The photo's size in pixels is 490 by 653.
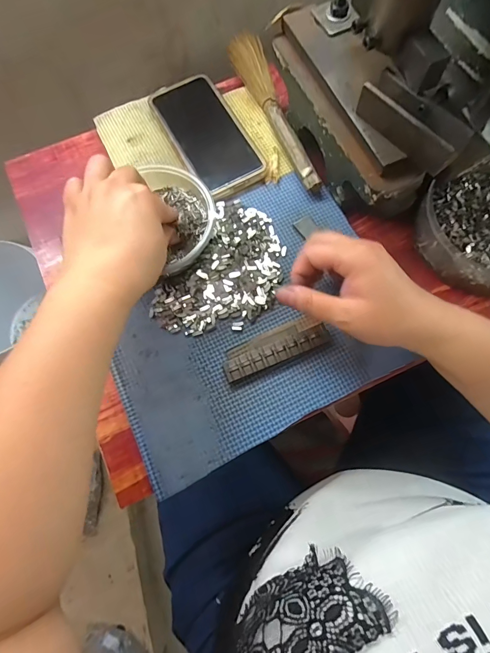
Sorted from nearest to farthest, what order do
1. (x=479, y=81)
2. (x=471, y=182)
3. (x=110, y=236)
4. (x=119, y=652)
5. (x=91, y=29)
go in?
1. (x=110, y=236)
2. (x=479, y=81)
3. (x=471, y=182)
4. (x=91, y=29)
5. (x=119, y=652)

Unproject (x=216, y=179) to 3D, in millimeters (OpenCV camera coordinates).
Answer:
(-30, -156, 392)

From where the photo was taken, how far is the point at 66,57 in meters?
0.513

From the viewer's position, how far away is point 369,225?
0.388m

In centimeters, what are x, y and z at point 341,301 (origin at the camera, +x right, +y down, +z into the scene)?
(7.3, -1.9, 28.0)

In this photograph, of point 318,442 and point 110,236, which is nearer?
point 110,236

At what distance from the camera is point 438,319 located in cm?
27.6

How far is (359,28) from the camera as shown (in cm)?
29.2

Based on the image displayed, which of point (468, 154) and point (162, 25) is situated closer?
point (468, 154)

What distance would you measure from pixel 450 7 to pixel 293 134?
16.8cm

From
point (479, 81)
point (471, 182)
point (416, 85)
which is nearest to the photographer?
point (416, 85)

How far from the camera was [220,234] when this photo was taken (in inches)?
14.33

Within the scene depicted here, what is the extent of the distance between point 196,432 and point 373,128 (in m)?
0.304

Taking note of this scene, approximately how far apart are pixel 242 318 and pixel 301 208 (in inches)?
5.38

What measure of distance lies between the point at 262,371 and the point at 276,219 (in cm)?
16.2

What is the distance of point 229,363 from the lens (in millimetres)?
330

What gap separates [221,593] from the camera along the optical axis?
15.33 inches

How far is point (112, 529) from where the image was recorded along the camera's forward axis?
91.0 cm

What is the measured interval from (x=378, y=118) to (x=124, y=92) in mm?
448

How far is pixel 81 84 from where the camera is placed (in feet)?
1.804

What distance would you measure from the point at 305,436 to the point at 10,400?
95.5 cm

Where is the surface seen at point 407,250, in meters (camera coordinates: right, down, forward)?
(0.168, -0.078, 0.381)

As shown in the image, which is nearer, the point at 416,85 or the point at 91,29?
the point at 416,85
